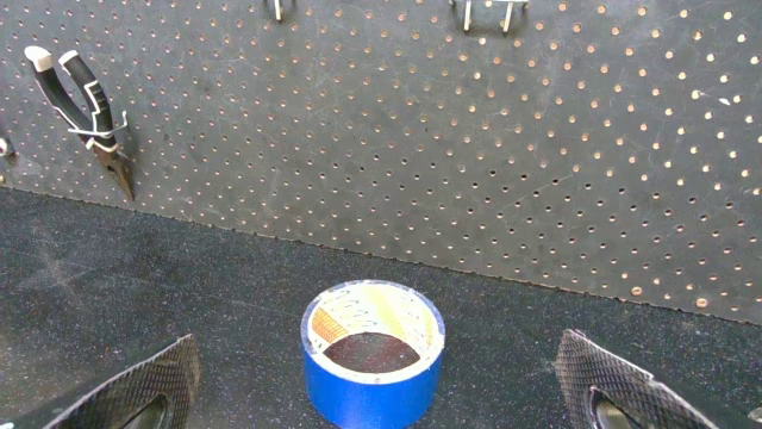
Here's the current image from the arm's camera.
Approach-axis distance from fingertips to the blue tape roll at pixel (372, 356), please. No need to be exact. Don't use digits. thirteen centimetres
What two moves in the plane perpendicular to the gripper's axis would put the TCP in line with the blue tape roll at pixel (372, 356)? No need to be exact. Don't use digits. one centimetre to the left; fifteen centimetres down
